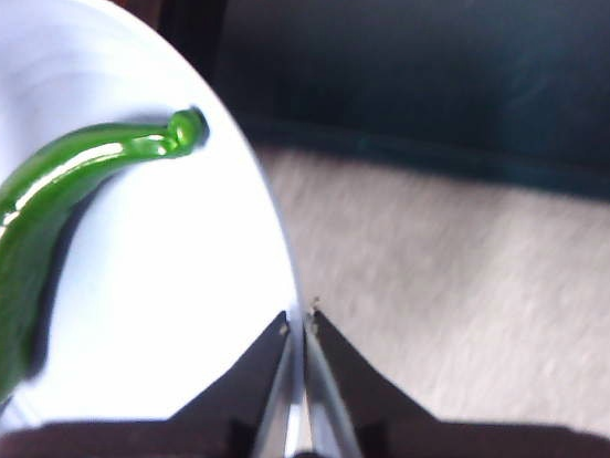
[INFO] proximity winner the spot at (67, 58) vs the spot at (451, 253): the spot at (67, 58)
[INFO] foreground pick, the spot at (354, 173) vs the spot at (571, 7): the spot at (571, 7)
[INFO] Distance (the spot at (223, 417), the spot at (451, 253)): 0.152 meters
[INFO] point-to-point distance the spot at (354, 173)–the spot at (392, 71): 0.047 meters
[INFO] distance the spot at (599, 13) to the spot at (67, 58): 0.185 meters
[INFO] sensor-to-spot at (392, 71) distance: 0.217 meters
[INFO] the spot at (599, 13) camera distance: 0.183 meters
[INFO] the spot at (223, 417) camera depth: 0.079 meters
